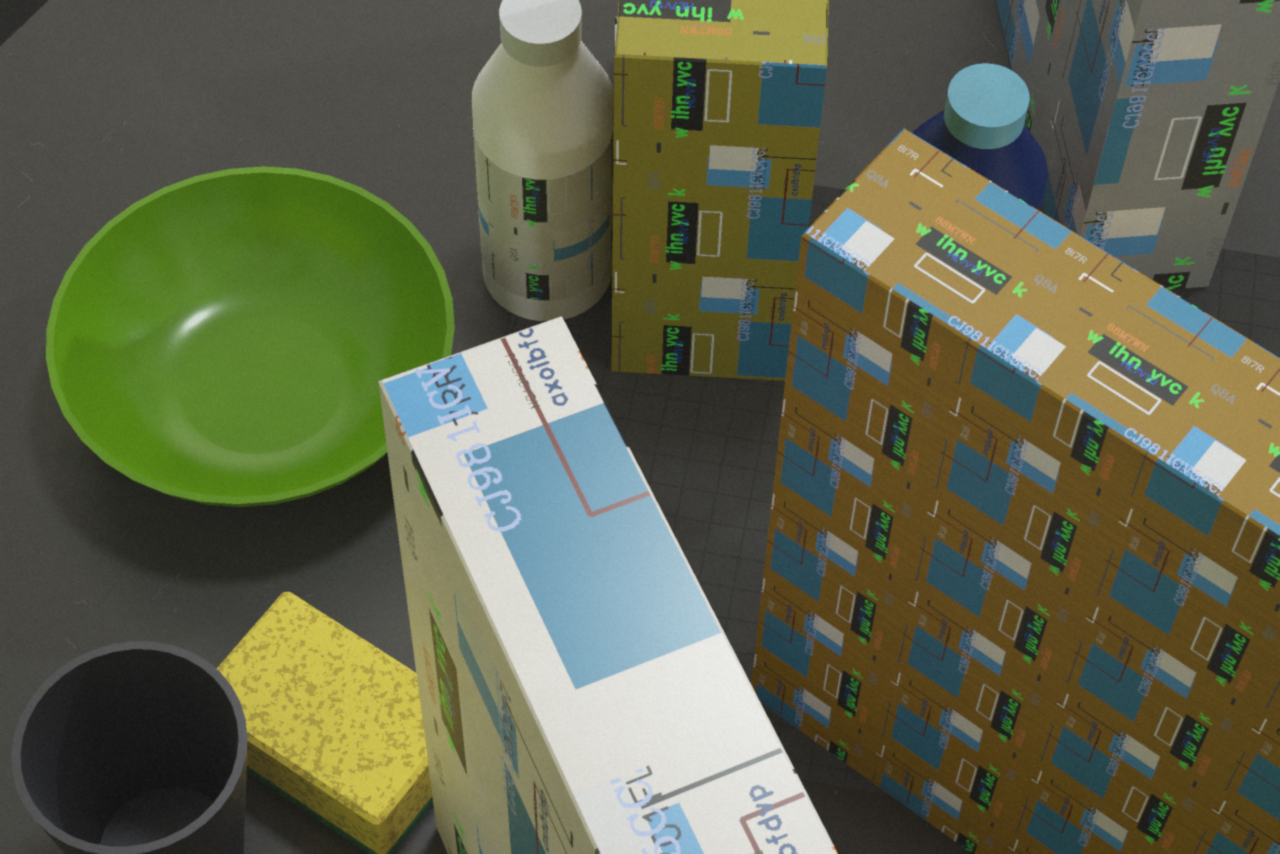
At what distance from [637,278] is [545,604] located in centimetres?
35.6

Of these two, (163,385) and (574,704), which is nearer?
(574,704)

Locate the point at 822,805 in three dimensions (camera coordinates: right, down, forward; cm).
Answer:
(6.7, 14.0, 96.5)

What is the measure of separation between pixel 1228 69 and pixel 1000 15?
21.2 cm

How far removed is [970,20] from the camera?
1.168 meters

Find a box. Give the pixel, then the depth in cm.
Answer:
(712, 181), 95.3 cm

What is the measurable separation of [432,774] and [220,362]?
0.761 feet

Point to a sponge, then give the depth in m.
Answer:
[332,724], 0.940 m

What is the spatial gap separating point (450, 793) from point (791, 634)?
13.6 centimetres

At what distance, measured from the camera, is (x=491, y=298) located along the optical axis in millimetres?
1084

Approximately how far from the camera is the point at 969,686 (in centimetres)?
86.3

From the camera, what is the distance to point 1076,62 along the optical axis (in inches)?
40.67

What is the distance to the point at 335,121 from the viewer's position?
1.132m

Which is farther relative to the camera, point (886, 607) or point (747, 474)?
point (747, 474)

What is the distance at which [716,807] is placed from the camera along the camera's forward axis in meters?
0.638

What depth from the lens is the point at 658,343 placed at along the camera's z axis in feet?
3.427

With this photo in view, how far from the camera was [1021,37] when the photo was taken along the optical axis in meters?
1.127

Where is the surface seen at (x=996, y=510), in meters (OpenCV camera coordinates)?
(0.106, 0.025, 0.773)

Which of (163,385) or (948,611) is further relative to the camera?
(163,385)
